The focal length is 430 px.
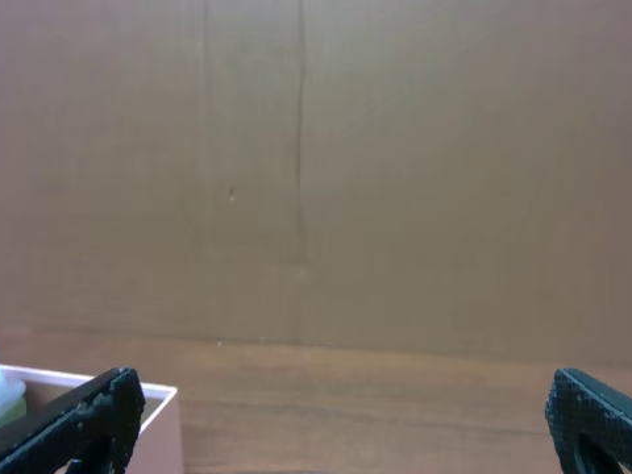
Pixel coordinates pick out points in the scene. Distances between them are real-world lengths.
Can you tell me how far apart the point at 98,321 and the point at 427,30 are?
26.22 inches

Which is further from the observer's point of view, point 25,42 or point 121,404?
point 25,42

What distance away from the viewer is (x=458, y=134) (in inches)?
22.27

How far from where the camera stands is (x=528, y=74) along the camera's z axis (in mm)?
536

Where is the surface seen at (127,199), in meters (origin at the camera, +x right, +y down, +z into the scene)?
(-0.283, -0.056, 0.656)

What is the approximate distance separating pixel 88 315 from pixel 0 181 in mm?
246

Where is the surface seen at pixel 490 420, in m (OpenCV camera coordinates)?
(0.204, 0.214, 0.486)

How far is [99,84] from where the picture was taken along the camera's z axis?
61.9 centimetres

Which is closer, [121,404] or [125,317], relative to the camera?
[121,404]

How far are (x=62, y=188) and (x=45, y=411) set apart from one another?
69.1cm

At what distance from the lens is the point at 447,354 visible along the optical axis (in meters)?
0.635

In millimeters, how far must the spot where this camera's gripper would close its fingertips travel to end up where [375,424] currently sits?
432

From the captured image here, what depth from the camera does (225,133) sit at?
0.610 meters

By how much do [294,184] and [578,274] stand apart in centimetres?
42.5

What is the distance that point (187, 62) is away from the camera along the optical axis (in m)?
0.594

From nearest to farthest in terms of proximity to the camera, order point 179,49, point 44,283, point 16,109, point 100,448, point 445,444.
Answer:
point 100,448 < point 445,444 < point 179,49 < point 16,109 < point 44,283

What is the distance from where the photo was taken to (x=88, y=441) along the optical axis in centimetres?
8.0

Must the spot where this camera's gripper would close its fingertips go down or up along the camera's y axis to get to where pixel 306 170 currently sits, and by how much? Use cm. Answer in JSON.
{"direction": "up", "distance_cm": 12.9}

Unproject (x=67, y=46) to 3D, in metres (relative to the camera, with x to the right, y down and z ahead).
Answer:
(-0.347, -0.267, 0.612)

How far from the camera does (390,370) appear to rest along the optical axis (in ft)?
1.954

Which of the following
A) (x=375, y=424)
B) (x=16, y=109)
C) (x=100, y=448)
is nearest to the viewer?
(x=100, y=448)

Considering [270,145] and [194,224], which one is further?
[194,224]

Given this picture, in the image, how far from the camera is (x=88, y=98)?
0.626 m

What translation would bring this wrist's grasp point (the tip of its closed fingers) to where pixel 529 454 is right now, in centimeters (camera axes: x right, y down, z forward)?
(21.8, 19.3, 33.6)

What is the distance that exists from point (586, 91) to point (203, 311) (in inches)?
24.73

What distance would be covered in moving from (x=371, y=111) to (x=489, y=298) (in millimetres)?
317

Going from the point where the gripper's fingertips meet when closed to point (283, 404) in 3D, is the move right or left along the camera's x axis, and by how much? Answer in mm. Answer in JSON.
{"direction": "left", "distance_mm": 43}
